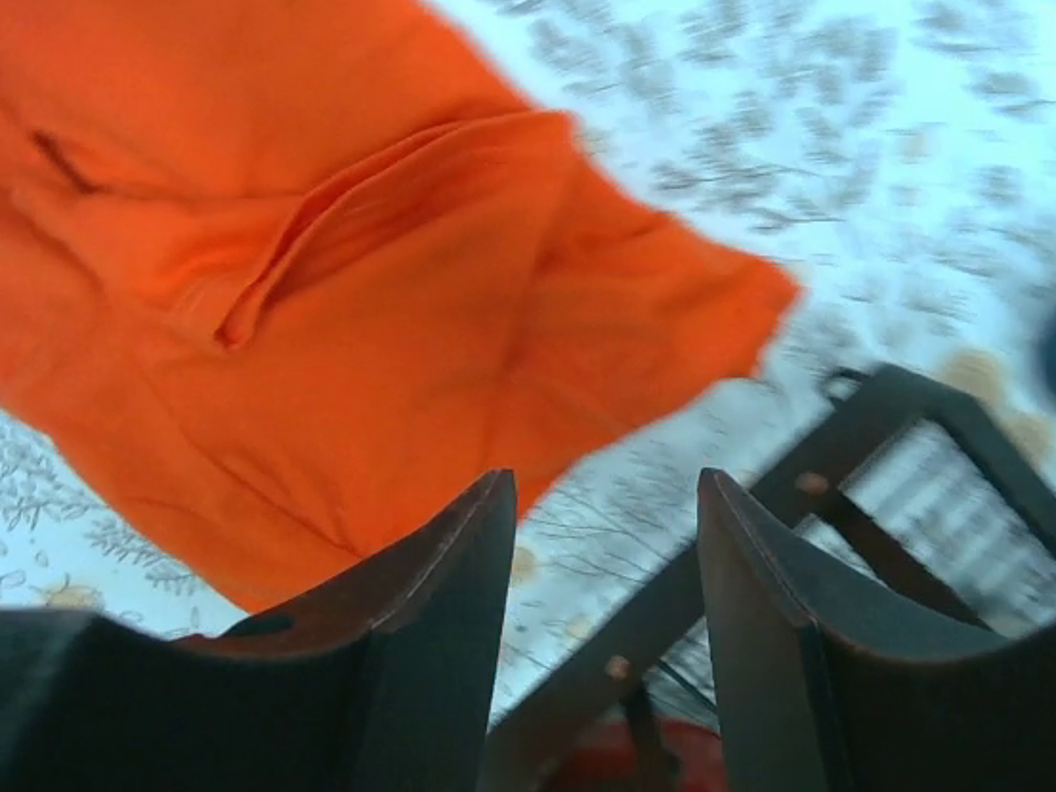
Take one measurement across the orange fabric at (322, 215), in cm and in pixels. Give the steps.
Real size ≈ 20.5 cm
Edge pixels: (104, 498), (460, 39)
Size in the image = √((460 - 104)² + (498 - 39)²) = 581 px
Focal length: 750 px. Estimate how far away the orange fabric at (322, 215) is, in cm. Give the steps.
Depth = focal length × real size / size in the image = 750 × 20.5 / 581 = 26.5 cm
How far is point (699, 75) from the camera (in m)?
0.28
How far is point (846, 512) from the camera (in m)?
0.24
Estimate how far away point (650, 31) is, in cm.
27.2
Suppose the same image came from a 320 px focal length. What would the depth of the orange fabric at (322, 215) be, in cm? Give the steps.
Depth = focal length × real size / size in the image = 320 × 20.5 / 581 = 11.3 cm
